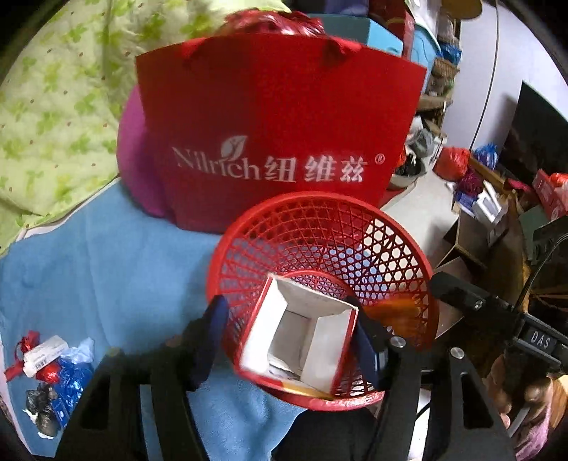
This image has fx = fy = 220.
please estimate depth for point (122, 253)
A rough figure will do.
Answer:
Roughly 35 cm from the viewpoint.
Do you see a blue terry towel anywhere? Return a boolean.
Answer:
True
